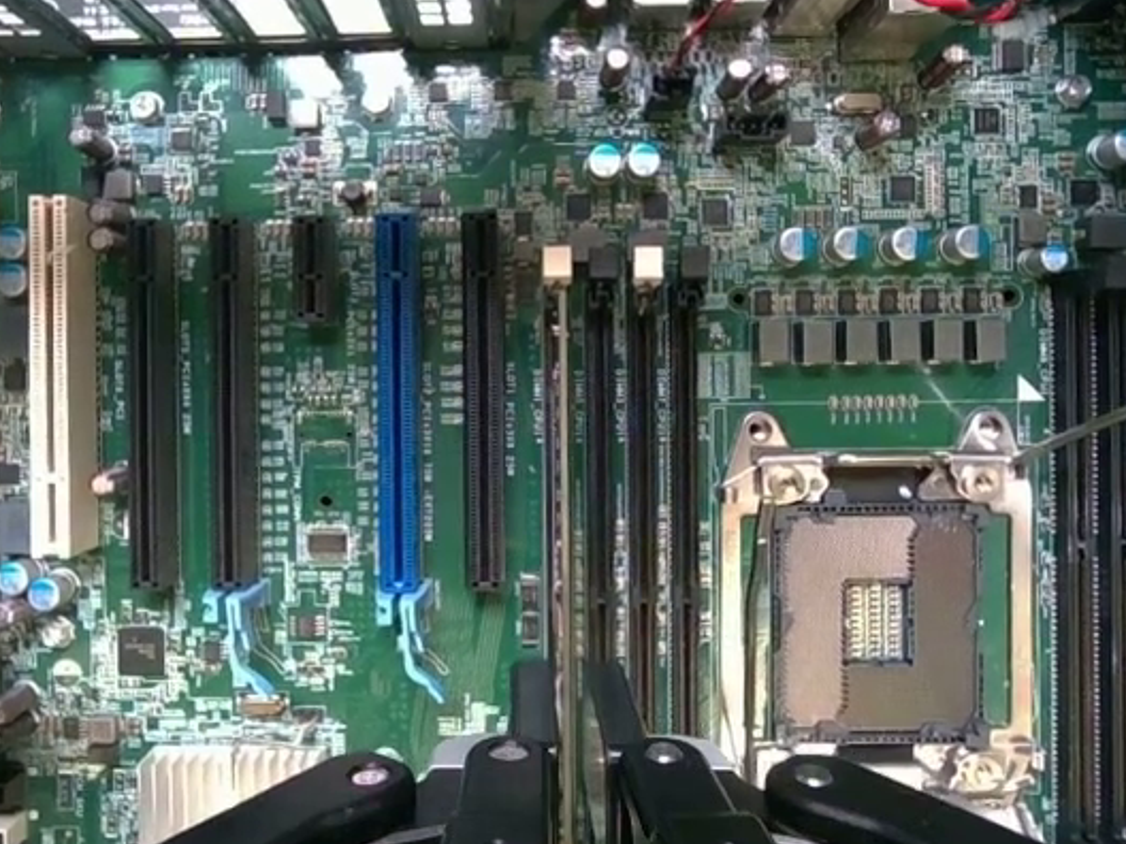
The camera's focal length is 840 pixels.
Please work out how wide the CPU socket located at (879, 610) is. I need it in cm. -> 5.0cm.
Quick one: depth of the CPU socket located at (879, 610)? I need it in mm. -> 204mm.
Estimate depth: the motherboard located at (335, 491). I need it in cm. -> 21.0cm.
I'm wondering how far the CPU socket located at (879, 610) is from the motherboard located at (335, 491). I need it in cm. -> 13.7cm.
